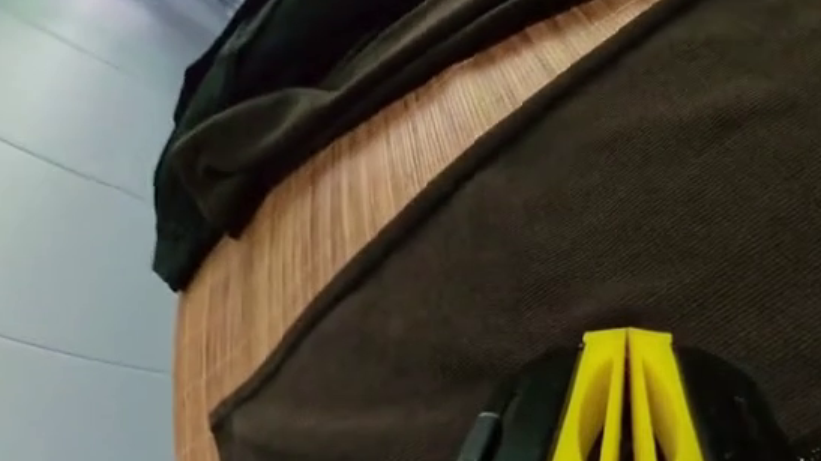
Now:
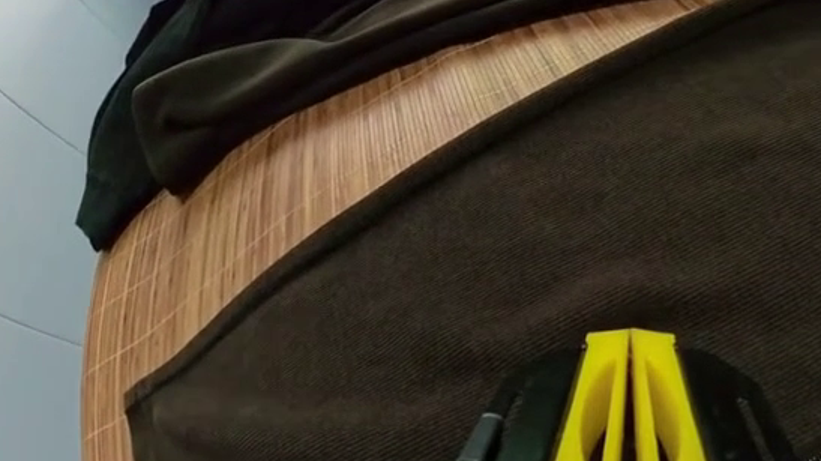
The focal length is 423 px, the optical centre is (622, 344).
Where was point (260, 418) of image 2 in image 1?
[318, 428]
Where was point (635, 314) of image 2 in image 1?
[629, 309]
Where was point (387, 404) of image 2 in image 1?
[415, 409]
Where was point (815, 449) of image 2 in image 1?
[817, 440]
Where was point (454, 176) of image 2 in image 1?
[459, 192]
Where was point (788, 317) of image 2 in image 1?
[780, 294]
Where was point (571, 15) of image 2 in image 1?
[563, 12]
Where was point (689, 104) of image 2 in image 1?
[670, 81]
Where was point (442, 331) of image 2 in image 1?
[455, 339]
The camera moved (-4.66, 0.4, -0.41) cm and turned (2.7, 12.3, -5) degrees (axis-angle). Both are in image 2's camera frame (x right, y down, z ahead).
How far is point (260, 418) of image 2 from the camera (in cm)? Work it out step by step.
In image 1: (318, 428)
Lens distortion: too large to triangulate
Depth ≈ 20.0 cm
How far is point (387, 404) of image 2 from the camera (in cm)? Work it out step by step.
In image 1: (415, 409)
Lens distortion: too large to triangulate
Depth ≈ 19.6 cm
